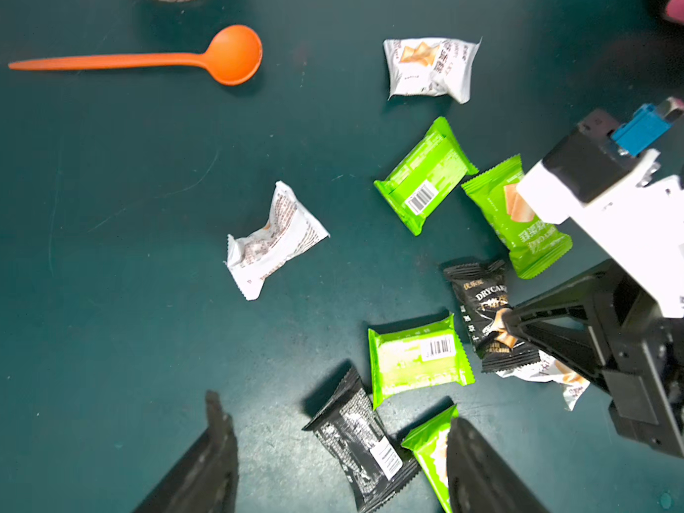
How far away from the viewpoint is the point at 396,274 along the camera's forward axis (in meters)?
0.268

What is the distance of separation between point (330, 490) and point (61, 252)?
0.252 metres

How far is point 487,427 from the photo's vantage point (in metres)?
0.272

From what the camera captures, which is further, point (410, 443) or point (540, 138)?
point (540, 138)

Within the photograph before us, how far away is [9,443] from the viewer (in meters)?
0.225

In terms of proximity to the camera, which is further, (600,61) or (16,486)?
(600,61)

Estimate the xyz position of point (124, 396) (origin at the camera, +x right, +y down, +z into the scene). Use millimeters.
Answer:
(-152, 91, 235)

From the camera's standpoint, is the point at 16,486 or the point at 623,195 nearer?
the point at 623,195

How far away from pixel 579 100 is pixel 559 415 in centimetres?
26.2

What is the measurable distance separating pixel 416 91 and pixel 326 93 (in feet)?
0.240

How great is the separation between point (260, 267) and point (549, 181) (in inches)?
6.67

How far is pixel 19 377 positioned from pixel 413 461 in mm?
281

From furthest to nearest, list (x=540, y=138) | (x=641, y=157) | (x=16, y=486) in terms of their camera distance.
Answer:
(x=540, y=138) > (x=16, y=486) > (x=641, y=157)

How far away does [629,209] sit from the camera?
14.4cm

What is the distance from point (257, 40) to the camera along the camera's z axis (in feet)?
0.802

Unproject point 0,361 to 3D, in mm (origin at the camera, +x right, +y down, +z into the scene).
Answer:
(-230, 66, 226)

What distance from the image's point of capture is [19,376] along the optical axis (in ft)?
0.746

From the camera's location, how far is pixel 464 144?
11.11 inches

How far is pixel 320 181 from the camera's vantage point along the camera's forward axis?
10.34 inches

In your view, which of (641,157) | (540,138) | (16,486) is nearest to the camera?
(641,157)

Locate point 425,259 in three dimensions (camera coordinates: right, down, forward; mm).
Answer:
(68, 2, 272)

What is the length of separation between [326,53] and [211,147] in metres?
0.118

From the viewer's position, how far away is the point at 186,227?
0.247 m
